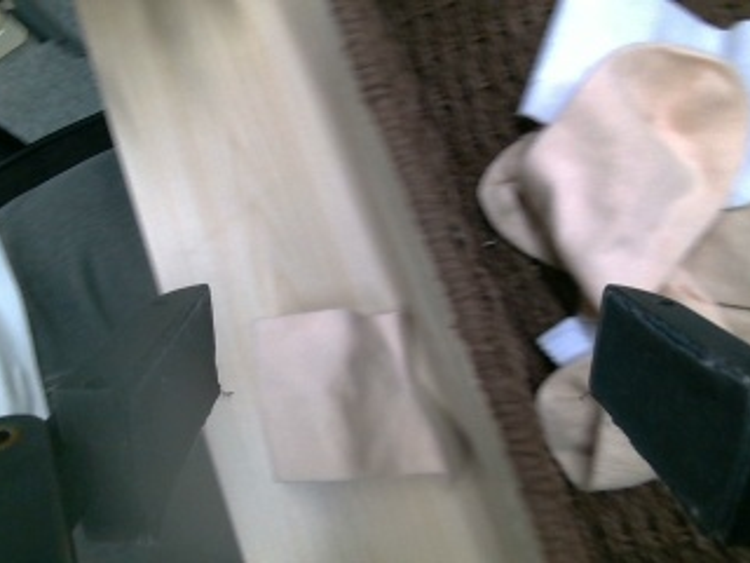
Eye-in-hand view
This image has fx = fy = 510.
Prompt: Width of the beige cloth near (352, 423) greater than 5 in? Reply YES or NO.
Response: NO.

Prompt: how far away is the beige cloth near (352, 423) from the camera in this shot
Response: 26.7 cm.

